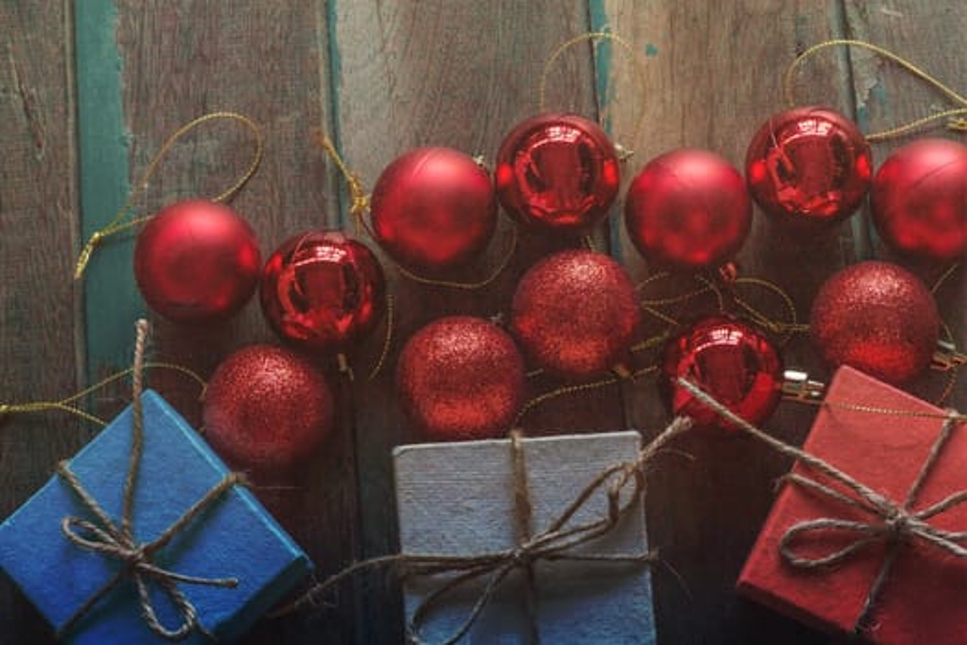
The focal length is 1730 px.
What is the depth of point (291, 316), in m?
0.685
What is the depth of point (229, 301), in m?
0.697
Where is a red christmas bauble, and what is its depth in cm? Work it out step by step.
Position in the image: (267, 410)
Endpoints: (205, 404), (332, 415)
Span in pixels = sqrt((332 - 205)**2 + (415 - 404)**2) = 127 px
Real span ~ 5.0 cm
Distance from the camera = focal length * real span / span in pixels = 1730 * 5.0 / 127 = 68.1 cm
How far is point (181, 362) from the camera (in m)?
0.724
